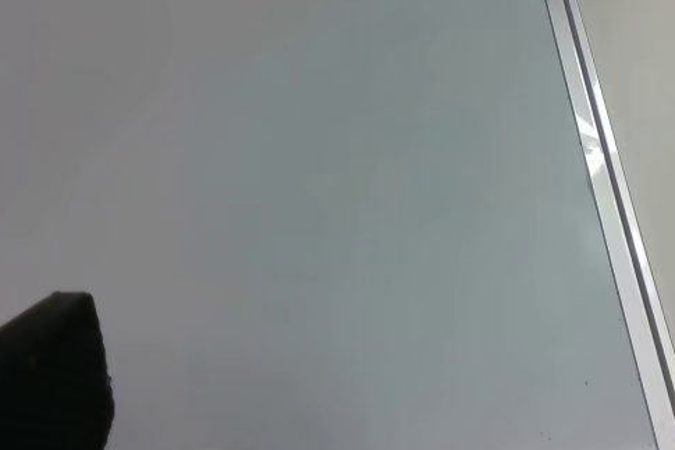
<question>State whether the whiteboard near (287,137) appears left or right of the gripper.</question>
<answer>Left</answer>
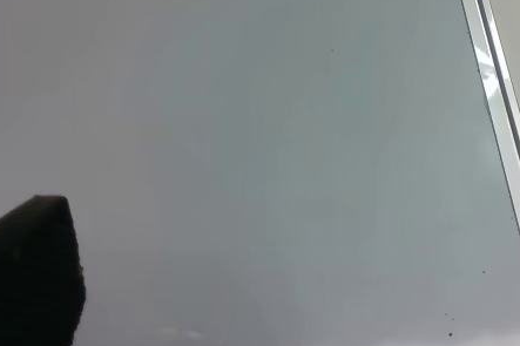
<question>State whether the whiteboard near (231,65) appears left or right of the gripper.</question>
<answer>Left</answer>
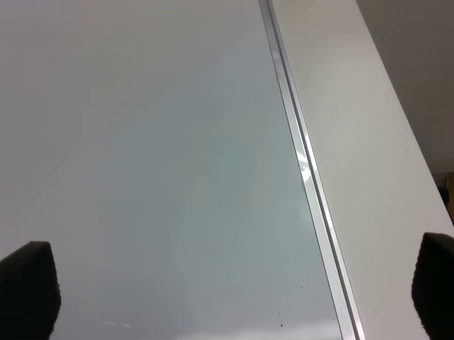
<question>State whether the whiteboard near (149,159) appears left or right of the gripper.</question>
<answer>Left</answer>
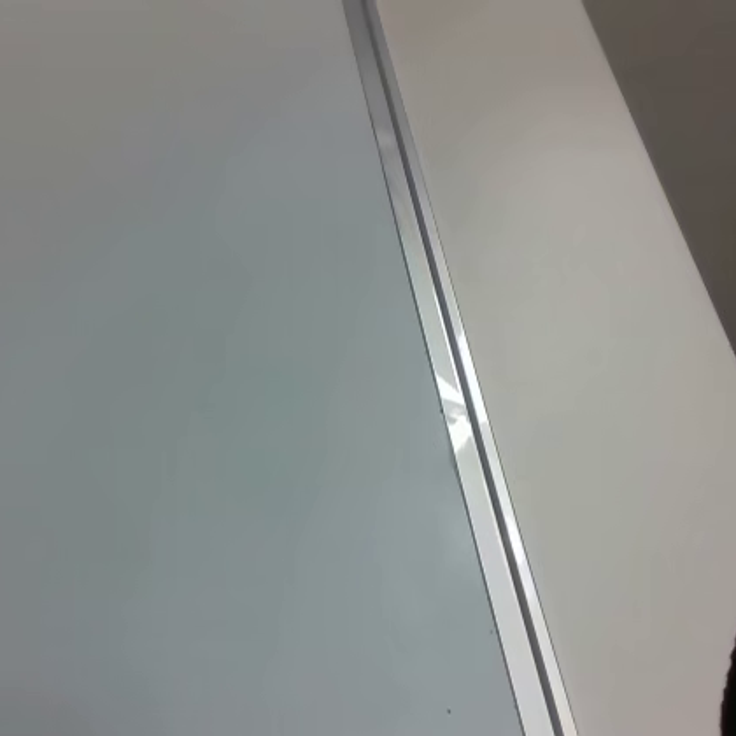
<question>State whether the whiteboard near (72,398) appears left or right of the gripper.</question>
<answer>Left</answer>
